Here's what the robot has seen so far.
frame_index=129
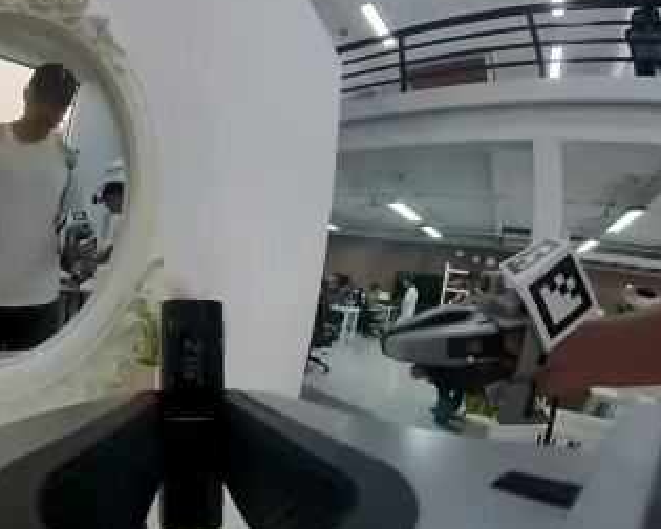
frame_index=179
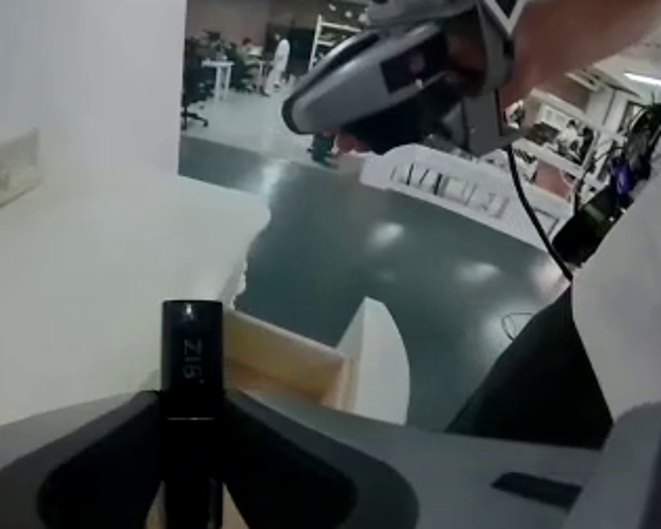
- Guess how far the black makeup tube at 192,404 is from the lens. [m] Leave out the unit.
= 0.097
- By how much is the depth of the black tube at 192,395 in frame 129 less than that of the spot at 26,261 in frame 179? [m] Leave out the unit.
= 0.116
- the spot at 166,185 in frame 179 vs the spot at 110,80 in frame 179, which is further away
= spot at 110,80 in frame 179
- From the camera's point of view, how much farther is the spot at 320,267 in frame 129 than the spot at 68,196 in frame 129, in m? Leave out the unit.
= 0.870
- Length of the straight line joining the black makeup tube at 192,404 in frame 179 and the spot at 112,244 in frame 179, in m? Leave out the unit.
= 0.265
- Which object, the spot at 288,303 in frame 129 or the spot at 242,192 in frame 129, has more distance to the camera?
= spot at 288,303 in frame 129
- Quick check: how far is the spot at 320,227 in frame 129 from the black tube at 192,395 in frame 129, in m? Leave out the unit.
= 1.174
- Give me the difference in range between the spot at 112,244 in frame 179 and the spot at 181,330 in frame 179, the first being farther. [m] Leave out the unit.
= 0.179
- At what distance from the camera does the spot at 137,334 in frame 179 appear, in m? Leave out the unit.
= 0.217
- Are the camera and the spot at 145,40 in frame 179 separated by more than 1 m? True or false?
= False.
